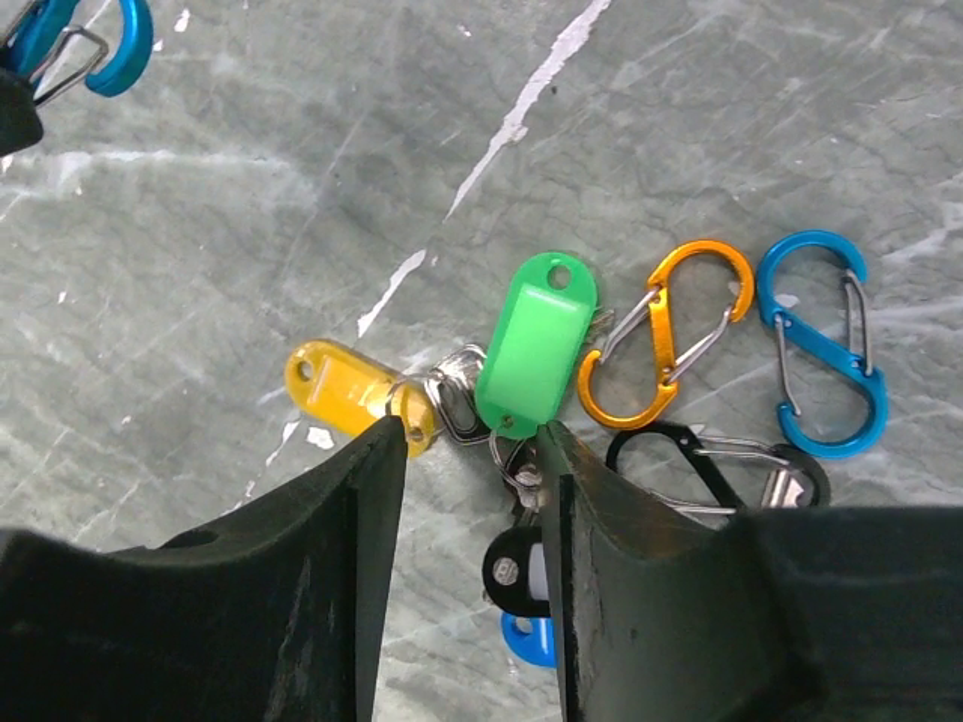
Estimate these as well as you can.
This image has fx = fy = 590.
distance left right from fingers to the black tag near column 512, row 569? right 0.8 cm
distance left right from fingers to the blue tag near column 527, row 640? right 1.3 cm
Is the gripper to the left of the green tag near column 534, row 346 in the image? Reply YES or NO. YES
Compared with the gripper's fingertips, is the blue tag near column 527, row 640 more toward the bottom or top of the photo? bottom
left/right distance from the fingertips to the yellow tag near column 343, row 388 left 3.9 cm
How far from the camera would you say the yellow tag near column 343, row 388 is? ~16.7 cm
